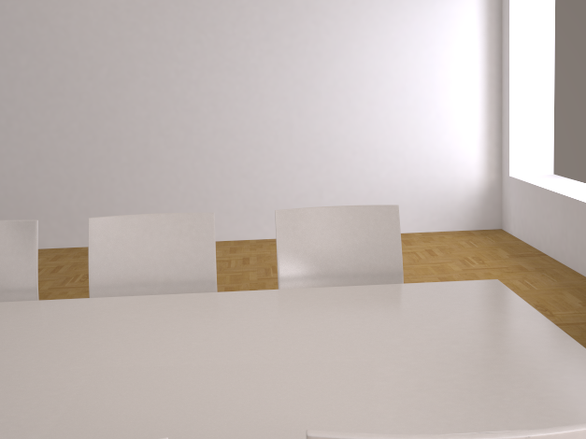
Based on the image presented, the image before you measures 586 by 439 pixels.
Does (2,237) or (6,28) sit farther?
(6,28)

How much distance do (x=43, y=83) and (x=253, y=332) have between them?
564 cm

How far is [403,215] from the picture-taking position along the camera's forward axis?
764cm

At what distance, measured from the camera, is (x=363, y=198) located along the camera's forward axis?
760 cm

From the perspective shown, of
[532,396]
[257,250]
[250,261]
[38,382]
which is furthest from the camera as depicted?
[257,250]

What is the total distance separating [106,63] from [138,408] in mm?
5947

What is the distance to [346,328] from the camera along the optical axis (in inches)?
90.6

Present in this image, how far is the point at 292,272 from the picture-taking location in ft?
10.2

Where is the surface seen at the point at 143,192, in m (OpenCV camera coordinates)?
(-1.35, -0.24, 7.49)

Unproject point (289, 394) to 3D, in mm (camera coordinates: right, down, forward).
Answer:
(-8, 384, 1826)

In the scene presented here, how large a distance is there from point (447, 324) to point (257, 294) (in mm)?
677

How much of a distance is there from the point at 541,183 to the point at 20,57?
4.60 m

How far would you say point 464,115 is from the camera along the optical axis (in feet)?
24.7

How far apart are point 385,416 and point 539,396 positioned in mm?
344

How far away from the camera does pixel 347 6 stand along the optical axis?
288 inches

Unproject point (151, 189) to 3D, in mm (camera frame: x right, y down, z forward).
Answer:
(-1276, -275, 7489)

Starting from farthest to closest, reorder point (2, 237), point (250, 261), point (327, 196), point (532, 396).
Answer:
point (327, 196), point (250, 261), point (2, 237), point (532, 396)

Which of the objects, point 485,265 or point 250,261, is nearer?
point 485,265

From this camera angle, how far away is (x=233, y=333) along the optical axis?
2.29 meters

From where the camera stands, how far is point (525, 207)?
6995 millimetres

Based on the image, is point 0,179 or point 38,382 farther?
point 0,179

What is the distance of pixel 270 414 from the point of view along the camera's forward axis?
1.72 m

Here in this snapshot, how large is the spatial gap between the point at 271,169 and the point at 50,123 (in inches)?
78.9
